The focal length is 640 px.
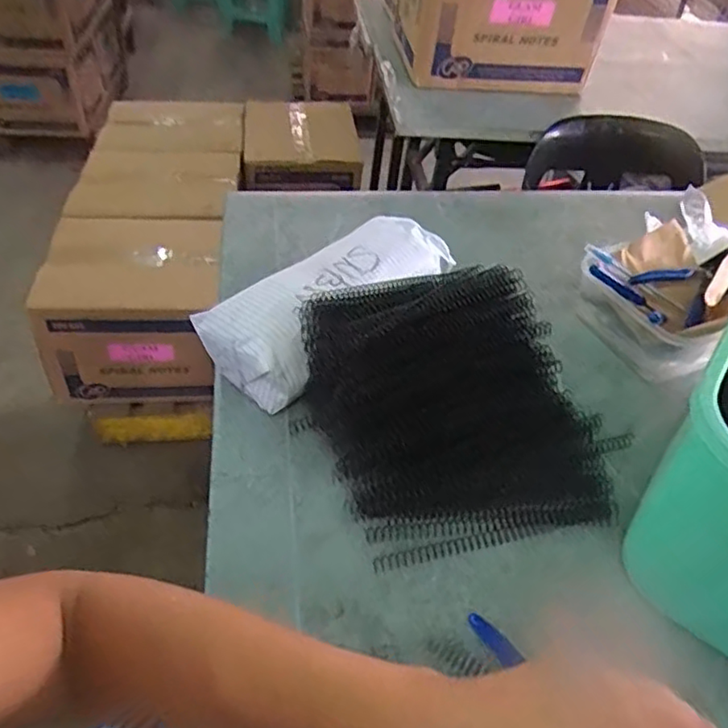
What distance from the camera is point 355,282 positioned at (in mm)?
619

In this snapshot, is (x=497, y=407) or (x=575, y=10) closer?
(x=497, y=407)

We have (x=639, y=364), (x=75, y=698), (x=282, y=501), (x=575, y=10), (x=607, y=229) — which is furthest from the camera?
(x=575, y=10)

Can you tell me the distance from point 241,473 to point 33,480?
4.720 feet

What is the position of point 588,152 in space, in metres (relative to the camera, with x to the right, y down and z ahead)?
(0.527, -0.497, 1.493)

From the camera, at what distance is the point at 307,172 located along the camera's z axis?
2.02 meters

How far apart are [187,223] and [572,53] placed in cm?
110.9

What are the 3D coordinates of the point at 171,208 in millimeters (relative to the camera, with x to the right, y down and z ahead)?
(-539, -435, 1775)

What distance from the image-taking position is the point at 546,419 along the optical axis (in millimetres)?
567

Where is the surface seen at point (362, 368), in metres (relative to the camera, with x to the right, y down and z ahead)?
(-0.001, 0.004, 0.531)

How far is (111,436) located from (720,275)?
4.804ft

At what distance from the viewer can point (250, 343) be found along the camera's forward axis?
0.55m

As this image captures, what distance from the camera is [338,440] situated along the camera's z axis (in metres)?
0.53

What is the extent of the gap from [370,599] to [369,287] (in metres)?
0.28

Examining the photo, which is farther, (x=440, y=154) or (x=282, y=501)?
(x=440, y=154)

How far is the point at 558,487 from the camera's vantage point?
0.54 metres

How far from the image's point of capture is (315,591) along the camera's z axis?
1.547 ft

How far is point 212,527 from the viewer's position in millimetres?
514

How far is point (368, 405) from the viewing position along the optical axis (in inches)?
20.73

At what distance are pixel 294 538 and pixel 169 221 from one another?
56.92 inches

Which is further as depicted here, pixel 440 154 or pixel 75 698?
pixel 440 154

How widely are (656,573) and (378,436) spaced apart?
0.23m

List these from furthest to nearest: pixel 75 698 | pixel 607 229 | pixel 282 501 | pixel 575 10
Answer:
pixel 575 10, pixel 607 229, pixel 282 501, pixel 75 698
